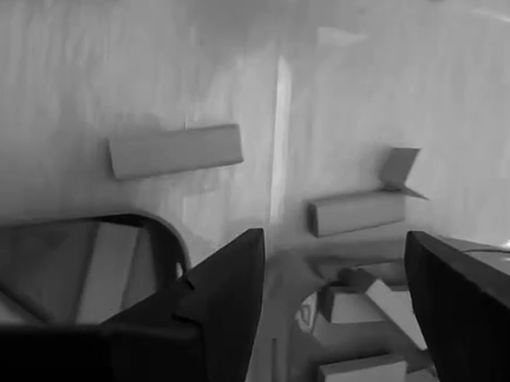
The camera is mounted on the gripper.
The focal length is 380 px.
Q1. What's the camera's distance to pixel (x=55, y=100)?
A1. 22.9 centimetres.

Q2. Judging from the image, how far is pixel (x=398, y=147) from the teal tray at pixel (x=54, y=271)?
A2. 25.1 centimetres.

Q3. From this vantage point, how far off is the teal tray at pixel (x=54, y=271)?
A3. 23.9 centimetres.

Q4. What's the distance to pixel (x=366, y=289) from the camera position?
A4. 25.8 centimetres.

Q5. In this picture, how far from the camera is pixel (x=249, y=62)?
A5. 25.5 centimetres.

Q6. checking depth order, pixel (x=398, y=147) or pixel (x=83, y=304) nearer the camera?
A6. Pixel (x=83, y=304).

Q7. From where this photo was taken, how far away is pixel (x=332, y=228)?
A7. 27.2 centimetres.

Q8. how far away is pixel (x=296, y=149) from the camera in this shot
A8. 27.3 centimetres.

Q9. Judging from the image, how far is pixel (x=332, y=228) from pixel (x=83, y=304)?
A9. 16.4 centimetres.

